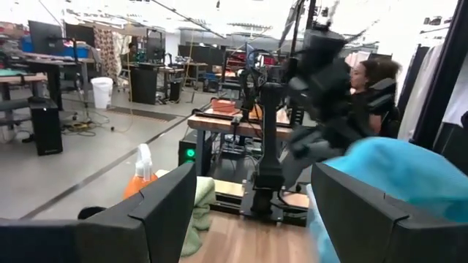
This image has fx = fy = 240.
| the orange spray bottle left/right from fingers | left 19.2 cm |
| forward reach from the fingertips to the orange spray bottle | 31.6 cm |
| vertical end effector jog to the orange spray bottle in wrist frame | down 18.6 cm |
